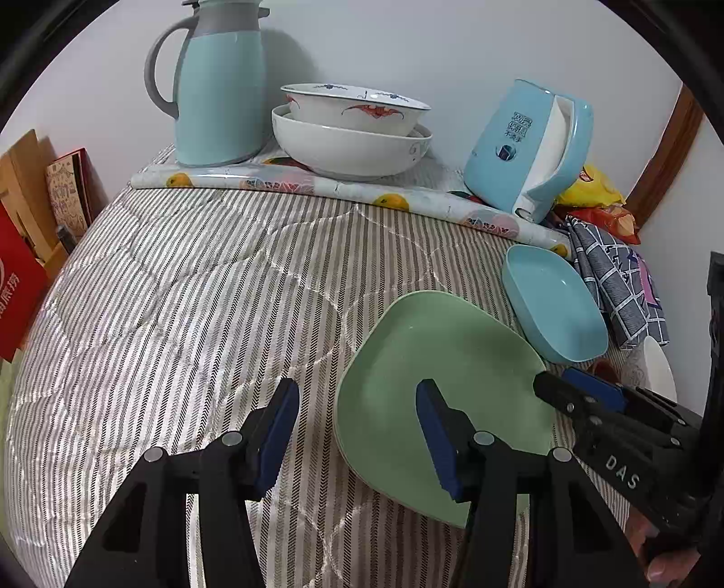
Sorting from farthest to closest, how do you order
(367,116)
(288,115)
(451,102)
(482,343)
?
(451,102) > (288,115) > (367,116) > (482,343)

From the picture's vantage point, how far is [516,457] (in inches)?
2.74

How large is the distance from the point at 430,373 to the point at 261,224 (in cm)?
19.9

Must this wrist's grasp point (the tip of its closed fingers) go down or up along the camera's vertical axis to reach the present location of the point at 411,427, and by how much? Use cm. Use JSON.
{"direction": "down", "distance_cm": 3.4}

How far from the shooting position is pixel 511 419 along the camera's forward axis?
0.532 ft

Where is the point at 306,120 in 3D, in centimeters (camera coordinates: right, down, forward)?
(-5.3, -20.2, 23.5)

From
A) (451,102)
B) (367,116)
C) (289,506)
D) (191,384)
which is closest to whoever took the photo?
(289,506)

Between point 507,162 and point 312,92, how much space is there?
0.904 feet

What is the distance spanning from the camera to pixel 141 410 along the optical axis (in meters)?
0.136

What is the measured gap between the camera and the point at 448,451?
0.076 meters

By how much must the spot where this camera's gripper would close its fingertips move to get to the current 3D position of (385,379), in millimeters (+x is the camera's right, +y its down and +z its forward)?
(18, 6, 39)

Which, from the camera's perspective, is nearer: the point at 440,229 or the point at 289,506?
the point at 289,506

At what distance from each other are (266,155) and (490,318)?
1.098ft

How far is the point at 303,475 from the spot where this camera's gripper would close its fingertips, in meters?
0.067

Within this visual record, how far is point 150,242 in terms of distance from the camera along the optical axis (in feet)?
0.691

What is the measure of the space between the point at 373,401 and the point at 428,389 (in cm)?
6.0

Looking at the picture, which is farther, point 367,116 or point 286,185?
point 286,185

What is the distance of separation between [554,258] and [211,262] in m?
0.369

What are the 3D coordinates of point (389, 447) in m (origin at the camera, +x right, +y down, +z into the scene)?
(0.018, 0.076, 0.146)

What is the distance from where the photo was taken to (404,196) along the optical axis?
0.889 ft

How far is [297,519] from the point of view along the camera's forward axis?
0.124 m

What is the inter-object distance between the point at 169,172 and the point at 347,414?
1.084ft

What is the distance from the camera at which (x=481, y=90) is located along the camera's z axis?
29.9 centimetres

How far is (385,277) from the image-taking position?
0.764 feet

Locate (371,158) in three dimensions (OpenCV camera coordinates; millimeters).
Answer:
(14, -153, 242)

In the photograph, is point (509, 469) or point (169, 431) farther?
point (169, 431)

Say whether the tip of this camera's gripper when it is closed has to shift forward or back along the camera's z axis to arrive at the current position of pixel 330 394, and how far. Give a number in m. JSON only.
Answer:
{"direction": "forward", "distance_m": 0.041}
